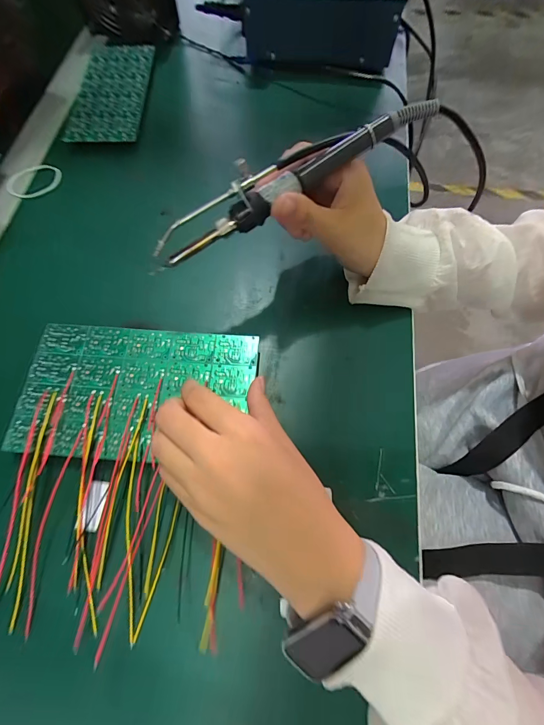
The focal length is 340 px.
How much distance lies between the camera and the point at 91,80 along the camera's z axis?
15.77 inches

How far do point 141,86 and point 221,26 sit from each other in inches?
4.97

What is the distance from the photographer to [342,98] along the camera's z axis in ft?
1.31

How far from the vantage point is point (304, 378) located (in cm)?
28.0

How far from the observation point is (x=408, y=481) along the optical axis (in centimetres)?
24.6

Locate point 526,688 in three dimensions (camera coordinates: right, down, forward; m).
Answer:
(0.127, 0.162, 0.170)

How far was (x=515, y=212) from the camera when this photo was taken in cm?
118.7

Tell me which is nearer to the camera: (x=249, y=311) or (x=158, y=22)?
(x=249, y=311)

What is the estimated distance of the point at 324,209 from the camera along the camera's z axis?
0.23 meters

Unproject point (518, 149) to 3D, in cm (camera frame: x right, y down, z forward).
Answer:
(89.6, -77.4, 124.3)

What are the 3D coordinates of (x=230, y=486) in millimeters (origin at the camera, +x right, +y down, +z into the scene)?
(-22, 66, 182)

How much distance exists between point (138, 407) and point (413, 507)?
0.691 ft

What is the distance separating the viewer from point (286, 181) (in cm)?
22.2

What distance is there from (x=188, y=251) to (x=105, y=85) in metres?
0.33

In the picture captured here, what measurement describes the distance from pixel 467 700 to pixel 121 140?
1.674 ft

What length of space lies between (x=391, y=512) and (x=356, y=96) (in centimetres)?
45.2

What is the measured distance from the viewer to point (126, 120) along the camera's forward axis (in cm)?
37.7

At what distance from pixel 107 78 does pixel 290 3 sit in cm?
22.4

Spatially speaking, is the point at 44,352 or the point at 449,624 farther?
the point at 44,352

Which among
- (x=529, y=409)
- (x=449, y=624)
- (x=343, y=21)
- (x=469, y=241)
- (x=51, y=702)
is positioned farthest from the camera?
(x=343, y=21)

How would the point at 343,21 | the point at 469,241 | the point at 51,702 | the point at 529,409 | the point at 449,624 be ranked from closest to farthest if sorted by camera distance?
the point at 449,624 → the point at 51,702 → the point at 469,241 → the point at 529,409 → the point at 343,21

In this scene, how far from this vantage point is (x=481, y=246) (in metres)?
0.27
